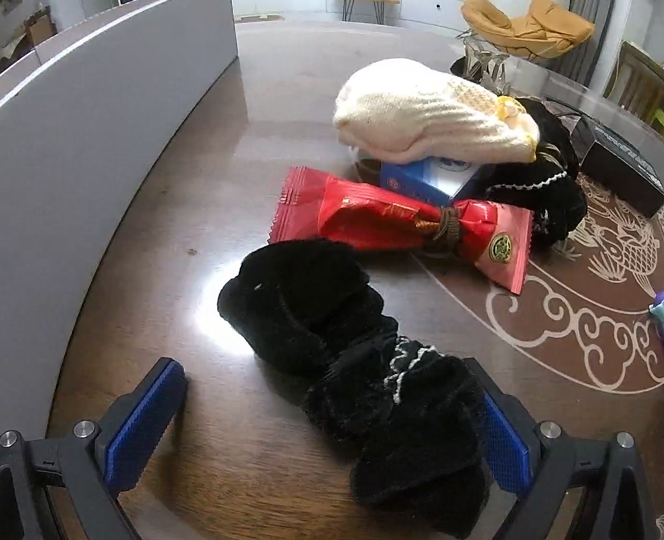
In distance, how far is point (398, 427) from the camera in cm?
8.0

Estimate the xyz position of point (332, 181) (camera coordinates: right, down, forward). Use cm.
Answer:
(0.1, -3.6, 12.7)

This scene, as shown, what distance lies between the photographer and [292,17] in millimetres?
2001

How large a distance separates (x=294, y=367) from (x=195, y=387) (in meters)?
0.042

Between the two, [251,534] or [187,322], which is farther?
[187,322]

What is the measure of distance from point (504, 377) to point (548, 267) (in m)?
0.070

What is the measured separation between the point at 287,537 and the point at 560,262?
0.601 feet

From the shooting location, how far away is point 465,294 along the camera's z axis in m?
0.132

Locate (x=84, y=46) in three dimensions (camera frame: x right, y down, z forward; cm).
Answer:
(-11.0, -10.2, 8.3)

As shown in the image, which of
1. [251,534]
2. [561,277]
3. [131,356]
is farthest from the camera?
[561,277]

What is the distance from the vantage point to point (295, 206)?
122 mm

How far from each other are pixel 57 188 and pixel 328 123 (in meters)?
0.169

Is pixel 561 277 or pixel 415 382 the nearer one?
pixel 415 382

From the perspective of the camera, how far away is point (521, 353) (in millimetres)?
117

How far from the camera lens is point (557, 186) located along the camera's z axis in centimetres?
12.3

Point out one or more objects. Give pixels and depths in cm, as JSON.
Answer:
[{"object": "cream knitted glove", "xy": [430, 118], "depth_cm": 11.4}, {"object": "dark wooden table", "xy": [230, 470], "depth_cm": 9.2}, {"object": "grey partition panel", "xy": [64, 160], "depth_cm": 9.5}, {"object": "red snack packet", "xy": [399, 223], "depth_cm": 12.1}]

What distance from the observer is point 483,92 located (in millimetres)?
117

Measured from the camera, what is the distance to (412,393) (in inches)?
3.31
